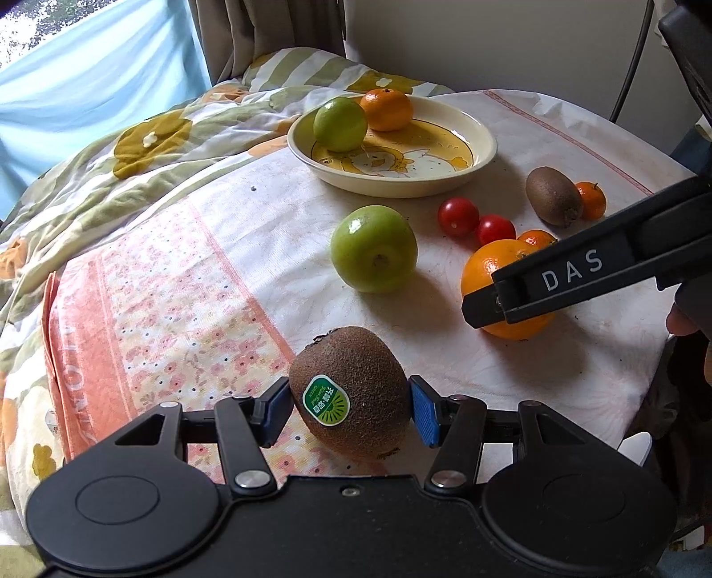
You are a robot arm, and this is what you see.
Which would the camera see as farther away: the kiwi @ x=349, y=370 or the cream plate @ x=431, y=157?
cream plate

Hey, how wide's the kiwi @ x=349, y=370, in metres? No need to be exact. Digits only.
0.05

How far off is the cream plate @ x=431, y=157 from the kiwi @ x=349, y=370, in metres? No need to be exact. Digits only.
0.25

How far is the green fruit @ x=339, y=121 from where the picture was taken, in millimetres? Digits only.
276

